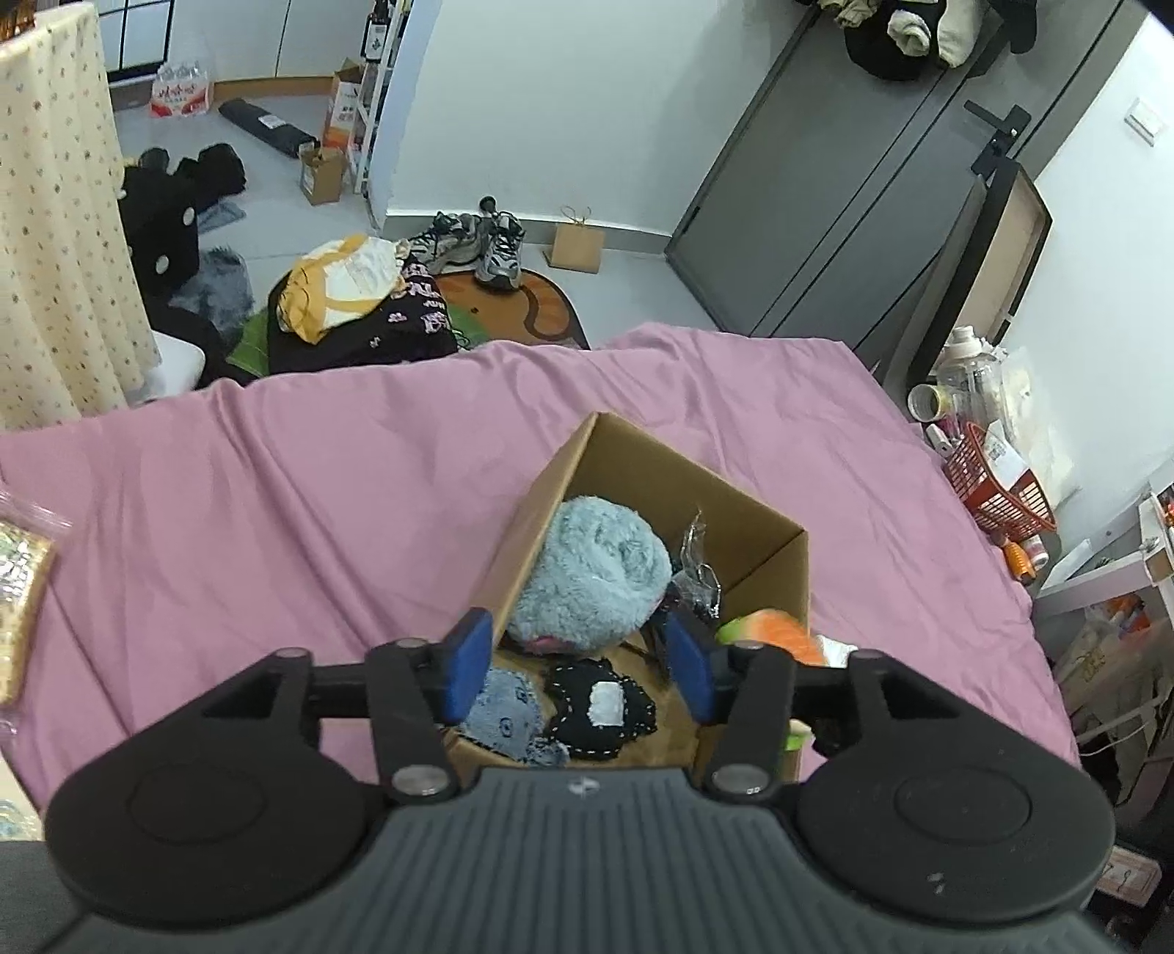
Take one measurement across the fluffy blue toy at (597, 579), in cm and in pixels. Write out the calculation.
True span ≈ 8.6 cm
Edges: (567, 651), (629, 508)
Span in the image = √((629 - 567)² + (651 - 508)²) = 156 px
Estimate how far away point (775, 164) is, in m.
1.225
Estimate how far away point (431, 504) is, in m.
0.333
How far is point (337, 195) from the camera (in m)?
1.183
